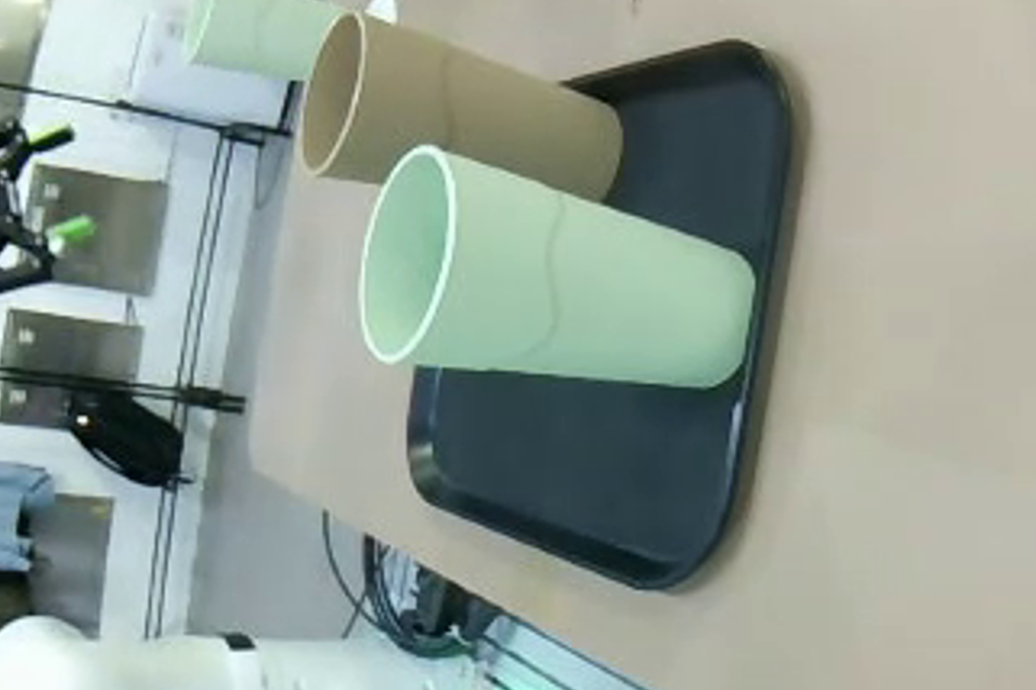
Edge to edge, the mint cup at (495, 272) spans 71 millimetres.
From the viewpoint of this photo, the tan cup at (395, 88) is 532 millimetres away.
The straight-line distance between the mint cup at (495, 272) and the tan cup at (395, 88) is 160 millimetres.
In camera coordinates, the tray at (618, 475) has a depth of 592 millimetres.
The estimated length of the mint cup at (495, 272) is 171 millimetres.
